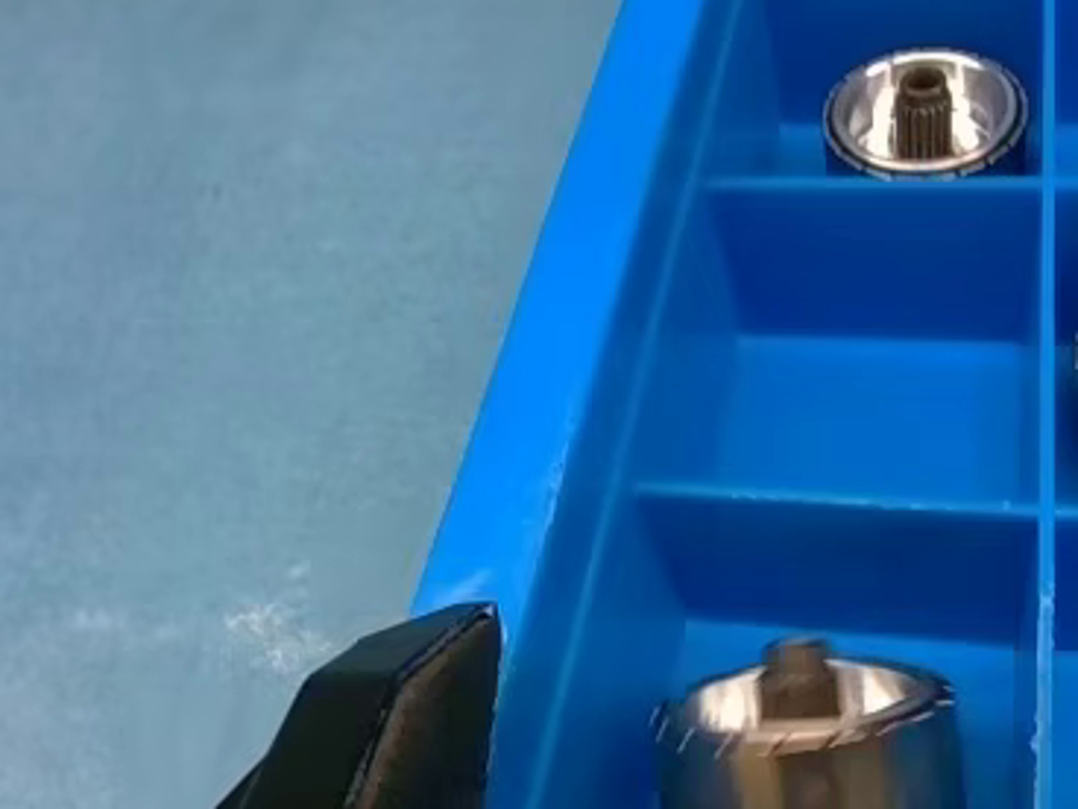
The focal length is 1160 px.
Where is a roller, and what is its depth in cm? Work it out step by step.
Location: (809, 787)
Edge pixels: (660, 785), (962, 785)
Apparent size = 962 - 660 = 302 px
True size ≈ 3.7 cm
Depth = focal length * true size / apparent size = 1160 * 3.7 / 302 = 14.2 cm
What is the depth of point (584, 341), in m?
0.142
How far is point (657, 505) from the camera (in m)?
0.153
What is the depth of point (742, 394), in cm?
20.3
